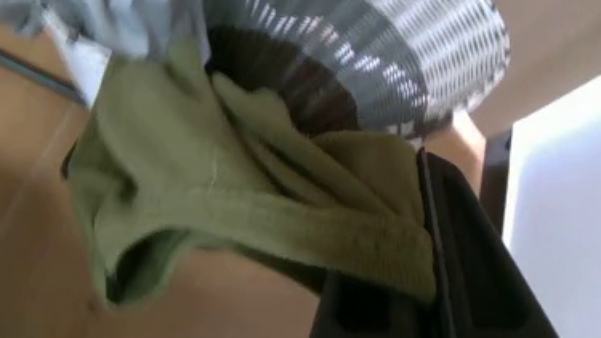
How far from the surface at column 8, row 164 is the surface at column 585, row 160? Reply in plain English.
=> roughly 91.0 cm
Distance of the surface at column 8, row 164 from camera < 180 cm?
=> yes
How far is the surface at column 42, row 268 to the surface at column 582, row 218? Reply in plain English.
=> About 82.8 cm.
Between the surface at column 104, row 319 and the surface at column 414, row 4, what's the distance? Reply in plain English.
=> Straight line: 60.7 cm.
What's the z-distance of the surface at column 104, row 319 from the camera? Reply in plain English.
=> Around 75.2 cm.
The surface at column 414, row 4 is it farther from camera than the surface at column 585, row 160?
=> no
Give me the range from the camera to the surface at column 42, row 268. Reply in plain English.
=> Its depth is about 73.7 cm.
